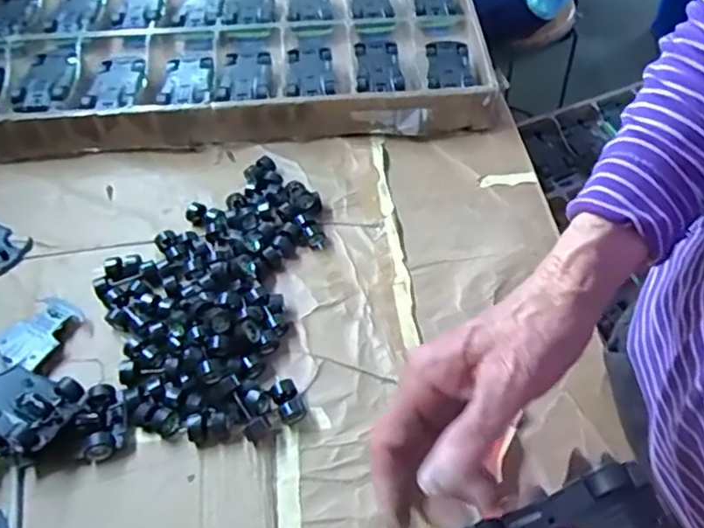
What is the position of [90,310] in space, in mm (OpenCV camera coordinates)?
(-239, 41, 644)

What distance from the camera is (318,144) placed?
76.2cm

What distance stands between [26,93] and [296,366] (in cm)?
48.1

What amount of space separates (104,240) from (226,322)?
0.198m

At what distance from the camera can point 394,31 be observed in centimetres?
83.4

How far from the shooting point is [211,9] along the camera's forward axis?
2.867 ft

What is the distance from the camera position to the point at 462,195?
2.301 feet

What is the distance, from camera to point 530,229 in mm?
668

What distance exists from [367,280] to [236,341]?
0.464 feet

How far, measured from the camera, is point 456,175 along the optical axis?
714 millimetres

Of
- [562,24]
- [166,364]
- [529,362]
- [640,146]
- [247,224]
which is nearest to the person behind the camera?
[529,362]

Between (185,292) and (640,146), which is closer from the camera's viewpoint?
(640,146)

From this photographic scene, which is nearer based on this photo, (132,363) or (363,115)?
(132,363)

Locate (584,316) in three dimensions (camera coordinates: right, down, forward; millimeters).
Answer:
(118, 26, 325)

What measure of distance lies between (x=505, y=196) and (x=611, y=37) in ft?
5.200

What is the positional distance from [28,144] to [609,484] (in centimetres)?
70.4

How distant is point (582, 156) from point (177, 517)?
75.7 centimetres

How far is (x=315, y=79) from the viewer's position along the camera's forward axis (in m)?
0.773

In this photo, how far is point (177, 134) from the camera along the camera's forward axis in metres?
0.753

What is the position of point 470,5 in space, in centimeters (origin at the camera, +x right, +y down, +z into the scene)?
(15.5, -33.9, 82.3)

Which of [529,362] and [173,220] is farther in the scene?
[173,220]

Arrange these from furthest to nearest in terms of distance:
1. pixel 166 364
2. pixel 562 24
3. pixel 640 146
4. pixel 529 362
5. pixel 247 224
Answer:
pixel 562 24 > pixel 247 224 > pixel 166 364 > pixel 640 146 > pixel 529 362

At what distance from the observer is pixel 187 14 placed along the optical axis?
87.4 cm
